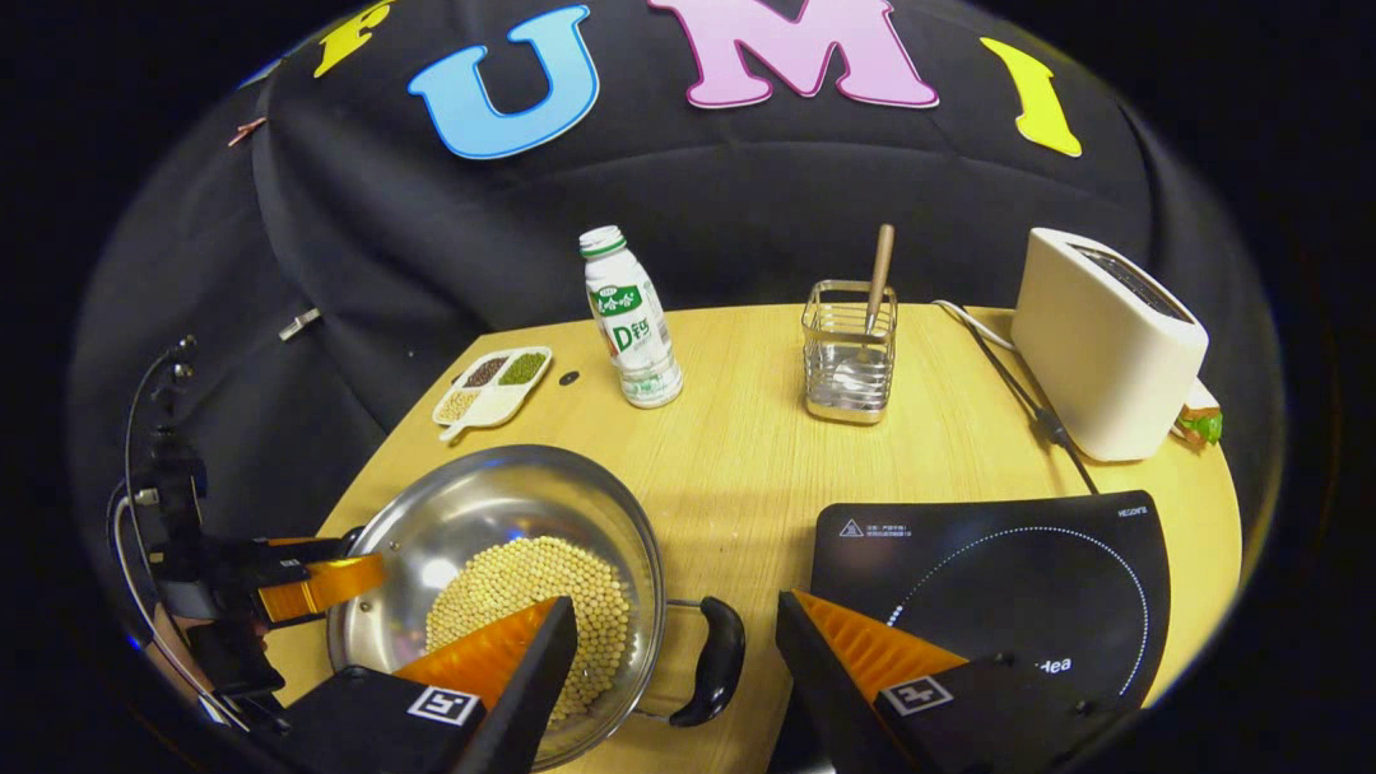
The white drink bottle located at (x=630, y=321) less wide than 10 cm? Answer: Yep
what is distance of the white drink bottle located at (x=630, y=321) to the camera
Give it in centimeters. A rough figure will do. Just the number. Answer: 36
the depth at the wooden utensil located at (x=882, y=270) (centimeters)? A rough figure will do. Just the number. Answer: 32
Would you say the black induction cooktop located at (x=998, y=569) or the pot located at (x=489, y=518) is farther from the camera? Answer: pot
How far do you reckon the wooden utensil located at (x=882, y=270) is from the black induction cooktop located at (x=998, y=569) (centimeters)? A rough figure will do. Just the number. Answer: 30
